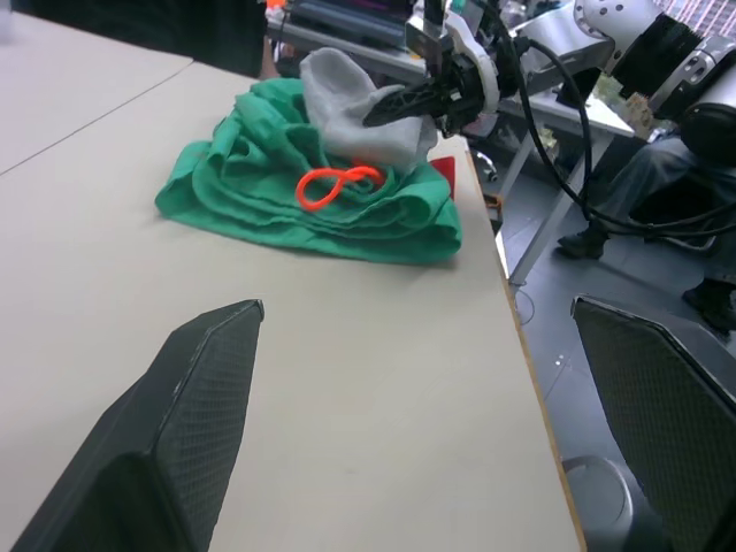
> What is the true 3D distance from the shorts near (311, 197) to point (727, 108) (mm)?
296 mm
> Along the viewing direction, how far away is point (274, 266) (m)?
0.296 m
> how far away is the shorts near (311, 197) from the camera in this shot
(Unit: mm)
342 mm
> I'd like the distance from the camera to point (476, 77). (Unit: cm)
33.9 cm
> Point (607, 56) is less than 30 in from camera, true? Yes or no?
yes
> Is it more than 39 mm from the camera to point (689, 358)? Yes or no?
yes
